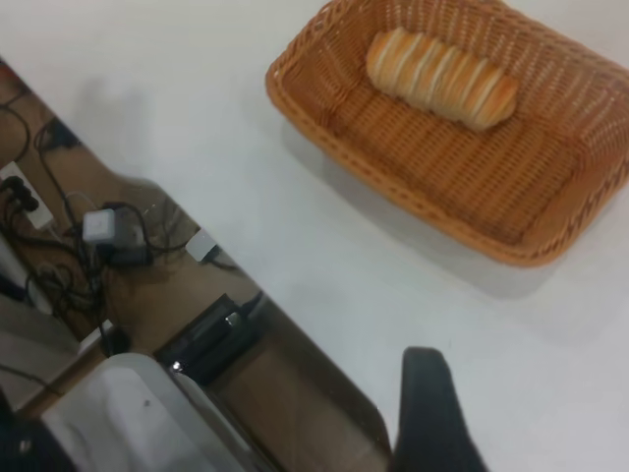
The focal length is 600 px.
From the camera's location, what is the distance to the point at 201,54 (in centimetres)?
65.1

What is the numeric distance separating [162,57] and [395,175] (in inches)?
11.57

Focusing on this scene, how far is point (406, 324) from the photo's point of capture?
1.714 ft

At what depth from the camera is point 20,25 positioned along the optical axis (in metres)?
0.703

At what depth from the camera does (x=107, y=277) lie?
1.545 metres

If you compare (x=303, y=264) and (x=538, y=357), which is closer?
(x=538, y=357)

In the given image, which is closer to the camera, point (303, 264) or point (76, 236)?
point (303, 264)

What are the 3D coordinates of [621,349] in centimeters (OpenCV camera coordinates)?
(25.4, 8.9, 49.1)

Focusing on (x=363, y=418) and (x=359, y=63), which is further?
(x=363, y=418)

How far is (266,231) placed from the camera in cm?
57.1

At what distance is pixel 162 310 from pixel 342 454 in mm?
557

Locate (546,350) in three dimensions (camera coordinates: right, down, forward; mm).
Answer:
(197, 91, 499)

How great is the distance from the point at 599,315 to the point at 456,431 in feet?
1.529

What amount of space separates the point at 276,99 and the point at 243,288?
1.010m

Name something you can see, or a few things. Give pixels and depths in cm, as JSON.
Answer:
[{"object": "basket", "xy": [393, 187], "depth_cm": 48.0}, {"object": "power adapter", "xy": [108, 228], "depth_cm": 142.4}, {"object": "bread", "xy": [442, 79], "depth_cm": 54.4}]

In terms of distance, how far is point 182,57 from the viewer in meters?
0.654

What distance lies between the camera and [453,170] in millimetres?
557

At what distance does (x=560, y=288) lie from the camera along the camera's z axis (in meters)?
0.514
